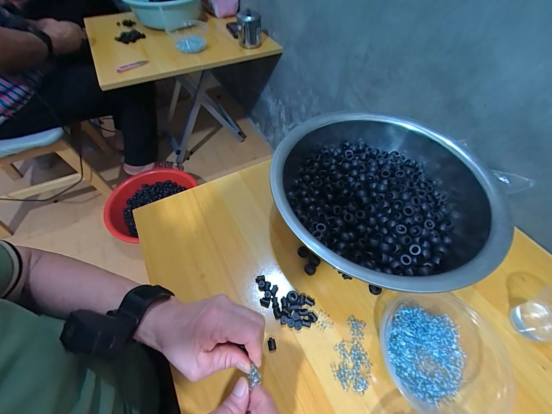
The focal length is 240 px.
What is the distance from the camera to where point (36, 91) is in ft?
2.159

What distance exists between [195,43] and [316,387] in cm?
97.3

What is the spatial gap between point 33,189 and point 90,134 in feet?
1.198

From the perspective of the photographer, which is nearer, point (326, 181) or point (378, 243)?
point (378, 243)

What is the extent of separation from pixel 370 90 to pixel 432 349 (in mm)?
537

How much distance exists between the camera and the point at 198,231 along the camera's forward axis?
414 millimetres

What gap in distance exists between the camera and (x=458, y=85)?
423mm

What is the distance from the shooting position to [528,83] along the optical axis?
1.147 ft

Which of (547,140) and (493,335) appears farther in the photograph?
(547,140)

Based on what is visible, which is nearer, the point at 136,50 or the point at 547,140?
the point at 547,140

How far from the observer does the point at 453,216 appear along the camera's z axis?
1.302 ft

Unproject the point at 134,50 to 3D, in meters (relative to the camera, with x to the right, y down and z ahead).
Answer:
(-0.492, -0.546, 0.830)

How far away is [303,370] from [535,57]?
539 millimetres

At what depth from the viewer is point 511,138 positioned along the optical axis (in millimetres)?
385

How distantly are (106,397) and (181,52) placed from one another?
0.920 meters

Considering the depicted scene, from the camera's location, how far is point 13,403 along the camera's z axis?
16.1 cm

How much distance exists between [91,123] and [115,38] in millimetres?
417

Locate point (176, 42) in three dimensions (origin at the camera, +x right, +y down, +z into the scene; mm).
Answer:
(-322, -533, 772)

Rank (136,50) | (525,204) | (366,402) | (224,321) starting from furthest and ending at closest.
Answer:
(136,50) → (525,204) → (366,402) → (224,321)

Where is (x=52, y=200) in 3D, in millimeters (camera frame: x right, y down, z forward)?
(-931, -28, 994)

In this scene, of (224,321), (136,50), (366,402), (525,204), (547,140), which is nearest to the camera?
(224,321)

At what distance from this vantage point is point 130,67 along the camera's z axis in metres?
0.721

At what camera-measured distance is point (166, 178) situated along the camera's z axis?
1013 millimetres
